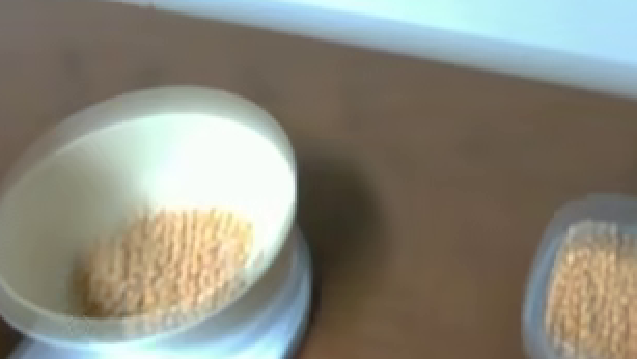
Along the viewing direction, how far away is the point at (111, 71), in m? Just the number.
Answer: 0.651
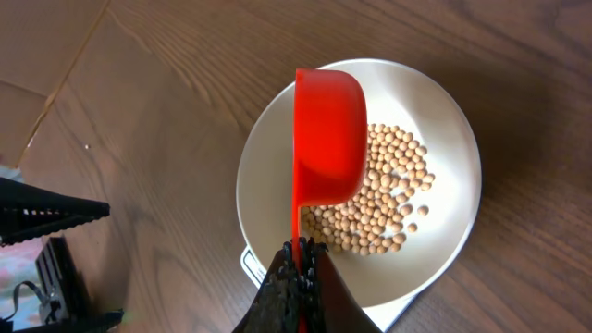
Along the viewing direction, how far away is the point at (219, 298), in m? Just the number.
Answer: 0.350
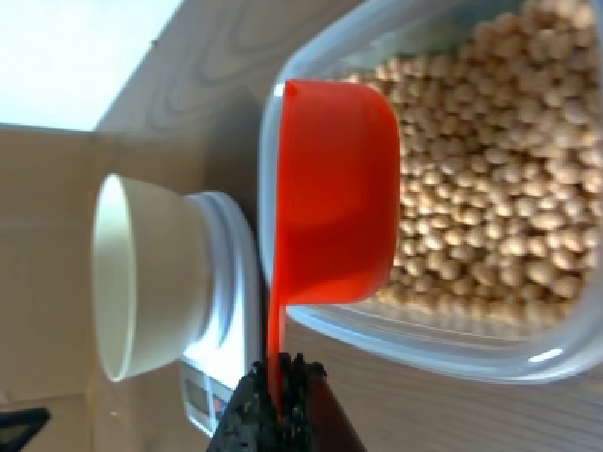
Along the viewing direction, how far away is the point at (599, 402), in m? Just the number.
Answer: 0.177
